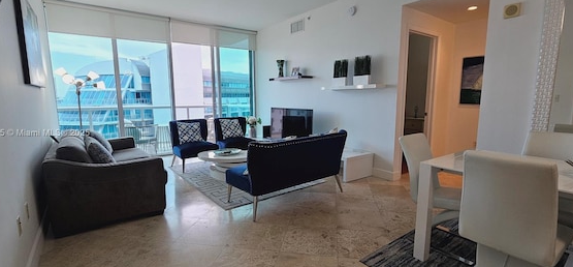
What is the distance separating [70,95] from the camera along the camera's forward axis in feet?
15.9

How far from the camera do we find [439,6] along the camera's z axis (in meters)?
3.61

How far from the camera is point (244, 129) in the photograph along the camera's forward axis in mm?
5364

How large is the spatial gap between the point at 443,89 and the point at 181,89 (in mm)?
4859

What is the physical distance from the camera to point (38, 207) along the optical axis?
2.44 meters

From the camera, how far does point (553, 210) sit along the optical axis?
129 centimetres

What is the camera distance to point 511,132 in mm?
2789

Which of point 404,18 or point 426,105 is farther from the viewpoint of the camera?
point 426,105

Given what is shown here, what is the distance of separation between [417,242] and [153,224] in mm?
2296

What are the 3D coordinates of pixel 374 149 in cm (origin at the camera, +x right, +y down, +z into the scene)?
(128, 23, 410)

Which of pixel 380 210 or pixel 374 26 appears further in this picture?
pixel 374 26

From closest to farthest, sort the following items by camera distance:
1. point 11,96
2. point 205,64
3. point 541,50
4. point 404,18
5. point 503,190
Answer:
1. point 503,190
2. point 11,96
3. point 541,50
4. point 404,18
5. point 205,64

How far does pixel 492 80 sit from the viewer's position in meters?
2.87

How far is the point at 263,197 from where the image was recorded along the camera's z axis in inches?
133

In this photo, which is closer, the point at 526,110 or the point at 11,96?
the point at 11,96

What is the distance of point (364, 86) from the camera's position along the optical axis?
3877 mm

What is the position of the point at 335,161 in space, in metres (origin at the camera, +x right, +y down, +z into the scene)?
(0.55, 0.32, 3.21)

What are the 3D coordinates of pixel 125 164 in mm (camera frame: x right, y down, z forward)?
(-1483, 281, 2612)

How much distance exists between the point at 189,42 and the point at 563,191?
5771 millimetres

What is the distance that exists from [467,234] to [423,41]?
13.8 ft

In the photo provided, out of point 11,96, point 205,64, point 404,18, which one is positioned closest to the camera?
point 11,96

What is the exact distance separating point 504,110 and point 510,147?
0.38 m

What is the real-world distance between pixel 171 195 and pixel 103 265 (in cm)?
142
